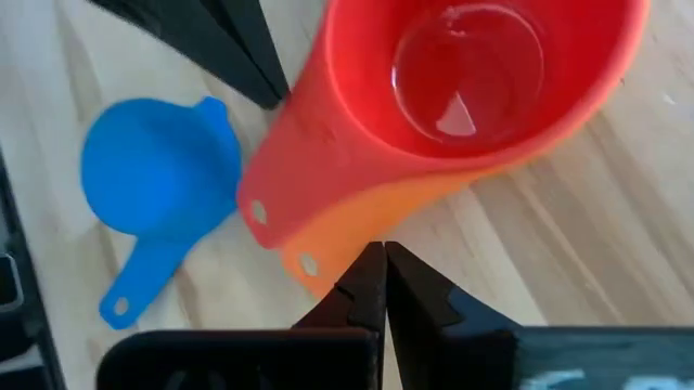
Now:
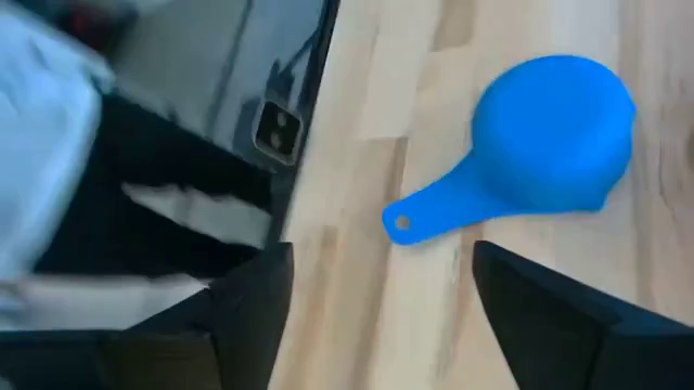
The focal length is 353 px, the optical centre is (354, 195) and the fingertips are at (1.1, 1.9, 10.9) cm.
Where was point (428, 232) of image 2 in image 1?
[146, 301]
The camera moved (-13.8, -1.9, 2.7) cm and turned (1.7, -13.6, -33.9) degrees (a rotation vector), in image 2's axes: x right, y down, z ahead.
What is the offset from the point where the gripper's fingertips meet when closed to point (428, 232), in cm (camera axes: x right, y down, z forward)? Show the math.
In image 1: (146, 301)
Lens distortion: small
With the camera's turn undone = (146, 301) rotated by (-1.7, 13.6, 33.9) degrees = (219, 202)
Shift in x = 219 - 428 = -209 px
Pixels from centre = 219 - 354 = -135 px
Depth = (focal length * move right - pixels from centre * move ahead) / shift = (353 * (-13.8) - (-135) * 2.7) / (-209) = (-4871.4 - (-364.5)) / (-209) = -4506.9 / (-209) = 21.6 cm
Right of the camera = (x - centre x) * depth / focal length = (428 - 354) * 21.6 / 353 = 4.5 cm
Down from the camera = (y - centre y) * depth / focal length = (232 - 195) * 21.6 / 353 = 2.3 cm
Offset = (right, down, depth) - fingertips = (4.5, 2.3, 21.6) - (1.1, 1.9, 10.9) = (3.4, 0.4, 10.7) cm
Between the fingers? no
